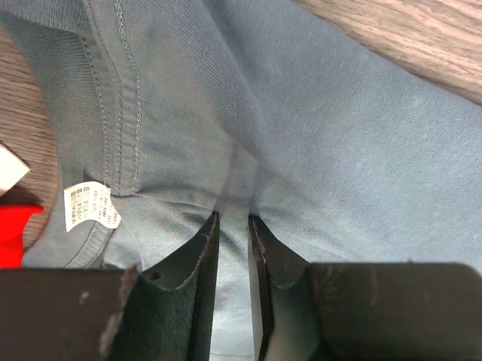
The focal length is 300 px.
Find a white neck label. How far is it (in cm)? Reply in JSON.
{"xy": [91, 207], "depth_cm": 14.3}
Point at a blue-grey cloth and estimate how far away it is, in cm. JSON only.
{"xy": [339, 135], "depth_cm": 12.7}
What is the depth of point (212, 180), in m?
0.139
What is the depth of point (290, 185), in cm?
14.1
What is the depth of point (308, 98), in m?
0.117
